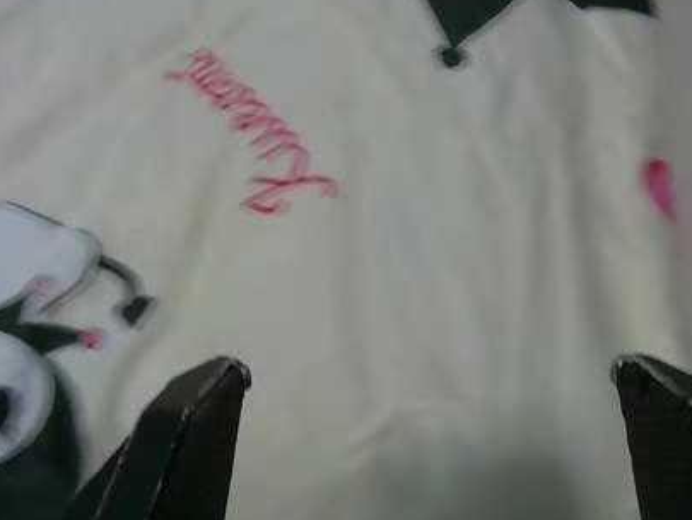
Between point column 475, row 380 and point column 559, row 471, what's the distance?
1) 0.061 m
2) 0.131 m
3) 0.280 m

1

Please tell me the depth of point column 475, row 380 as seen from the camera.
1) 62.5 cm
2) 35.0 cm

2

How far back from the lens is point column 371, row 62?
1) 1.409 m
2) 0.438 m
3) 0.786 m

2

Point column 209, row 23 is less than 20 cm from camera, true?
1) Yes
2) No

2

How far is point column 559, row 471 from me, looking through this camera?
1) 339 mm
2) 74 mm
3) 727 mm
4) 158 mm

1

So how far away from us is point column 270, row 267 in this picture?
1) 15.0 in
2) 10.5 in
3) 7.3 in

1

